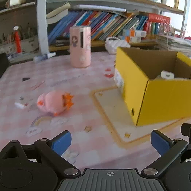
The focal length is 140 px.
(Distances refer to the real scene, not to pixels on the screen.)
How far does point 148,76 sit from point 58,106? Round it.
About 13 in
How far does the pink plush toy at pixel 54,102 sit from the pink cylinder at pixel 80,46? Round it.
About 11 in
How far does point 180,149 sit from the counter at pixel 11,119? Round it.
About 14 in
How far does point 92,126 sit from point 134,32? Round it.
About 27 in
